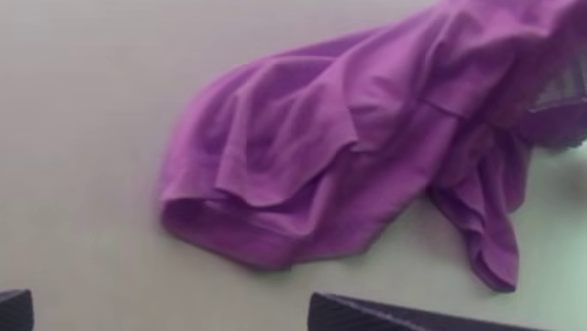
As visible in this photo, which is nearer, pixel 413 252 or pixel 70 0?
pixel 70 0

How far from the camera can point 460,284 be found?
1.162 feet

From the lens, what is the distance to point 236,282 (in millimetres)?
273

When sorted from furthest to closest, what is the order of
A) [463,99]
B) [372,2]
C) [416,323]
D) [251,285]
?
[372,2] → [463,99] → [251,285] → [416,323]

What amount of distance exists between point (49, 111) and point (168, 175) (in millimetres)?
81

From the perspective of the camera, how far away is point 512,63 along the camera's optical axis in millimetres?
321

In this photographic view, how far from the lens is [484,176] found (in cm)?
37.4

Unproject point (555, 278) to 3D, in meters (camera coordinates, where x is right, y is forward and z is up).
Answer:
(0.267, 0.418, -0.104)

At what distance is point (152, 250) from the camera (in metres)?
0.257

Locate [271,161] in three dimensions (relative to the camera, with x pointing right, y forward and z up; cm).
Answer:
(-1.3, 28.7, 0.2)

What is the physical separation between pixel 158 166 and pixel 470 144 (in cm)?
22.7

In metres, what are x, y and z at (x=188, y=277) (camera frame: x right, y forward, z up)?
(-0.058, 0.261, -0.063)

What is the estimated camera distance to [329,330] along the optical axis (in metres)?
0.101

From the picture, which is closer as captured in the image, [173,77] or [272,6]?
[173,77]

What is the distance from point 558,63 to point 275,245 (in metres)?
0.258

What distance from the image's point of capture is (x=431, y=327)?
0.233 feet

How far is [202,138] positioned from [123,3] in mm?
113

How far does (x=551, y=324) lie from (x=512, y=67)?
0.245m

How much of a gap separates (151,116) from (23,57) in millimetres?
89

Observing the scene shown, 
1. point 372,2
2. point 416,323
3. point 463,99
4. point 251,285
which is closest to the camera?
point 416,323

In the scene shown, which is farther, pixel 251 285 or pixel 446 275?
pixel 446 275

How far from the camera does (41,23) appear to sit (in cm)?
26.7

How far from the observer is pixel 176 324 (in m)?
0.250
